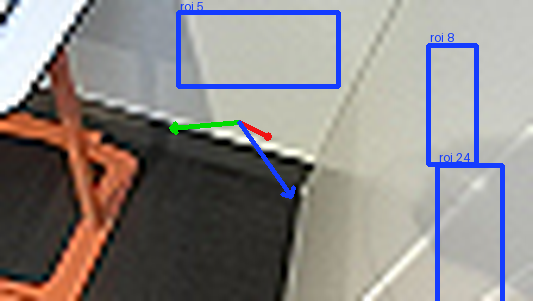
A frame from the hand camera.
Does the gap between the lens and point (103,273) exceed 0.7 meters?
Yep

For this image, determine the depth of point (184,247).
1.24 meters

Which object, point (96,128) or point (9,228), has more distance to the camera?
Point (96,128)

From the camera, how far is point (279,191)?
1.37 meters

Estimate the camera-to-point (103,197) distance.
1.27 meters

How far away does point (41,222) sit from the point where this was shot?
1.22 meters

